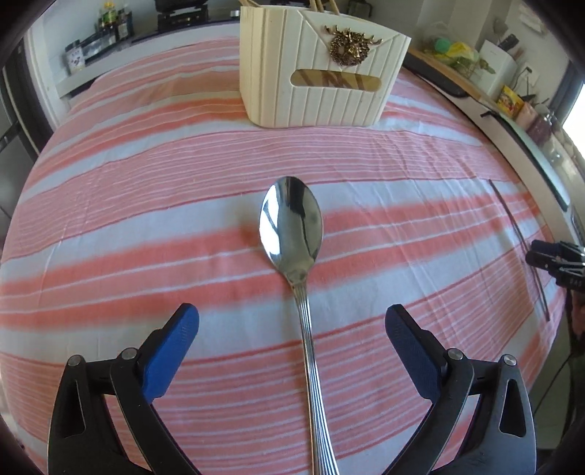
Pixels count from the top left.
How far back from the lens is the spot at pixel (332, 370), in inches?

4.4 in.

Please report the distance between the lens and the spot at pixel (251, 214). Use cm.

15.3 cm.

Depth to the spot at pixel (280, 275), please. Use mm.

135 mm.

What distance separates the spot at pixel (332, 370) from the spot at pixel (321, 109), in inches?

8.7 in.

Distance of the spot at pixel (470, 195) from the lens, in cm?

20.2 cm.

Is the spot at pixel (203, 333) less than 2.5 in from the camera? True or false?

False.

